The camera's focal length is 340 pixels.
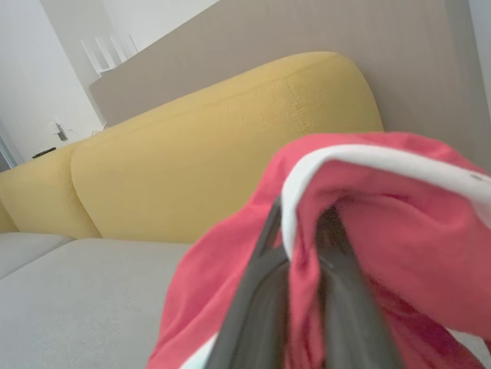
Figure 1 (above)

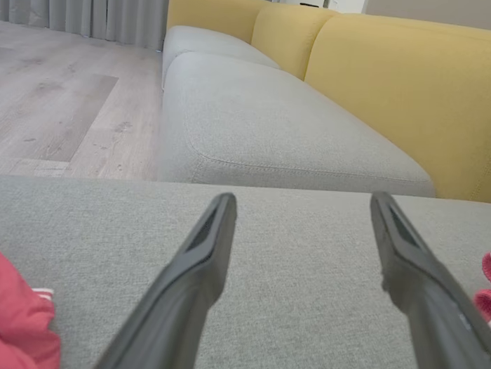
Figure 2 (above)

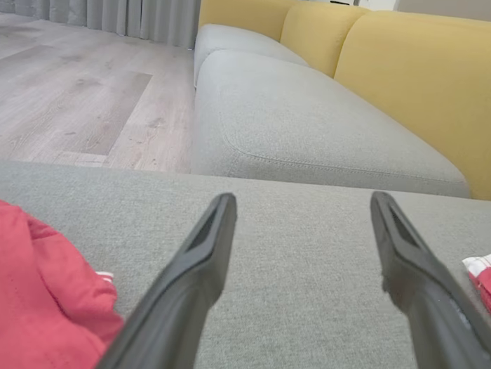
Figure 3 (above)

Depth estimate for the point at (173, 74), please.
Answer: roughly 7.6 feet
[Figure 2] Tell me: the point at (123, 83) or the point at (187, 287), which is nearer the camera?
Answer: the point at (187, 287)
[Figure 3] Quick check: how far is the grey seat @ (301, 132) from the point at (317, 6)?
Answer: roughly 5.4 feet
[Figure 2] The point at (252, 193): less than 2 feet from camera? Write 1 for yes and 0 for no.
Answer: 1
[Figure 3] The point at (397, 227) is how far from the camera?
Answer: roughly 0.3 feet
